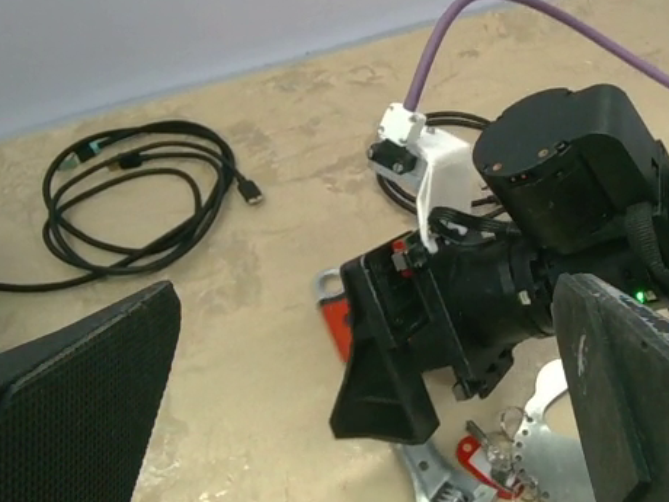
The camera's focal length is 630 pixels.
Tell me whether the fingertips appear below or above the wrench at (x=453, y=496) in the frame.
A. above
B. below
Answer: A. above
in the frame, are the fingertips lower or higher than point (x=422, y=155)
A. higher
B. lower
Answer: B. lower
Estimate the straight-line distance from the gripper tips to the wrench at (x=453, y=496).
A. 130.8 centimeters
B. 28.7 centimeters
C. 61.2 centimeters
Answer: B. 28.7 centimeters
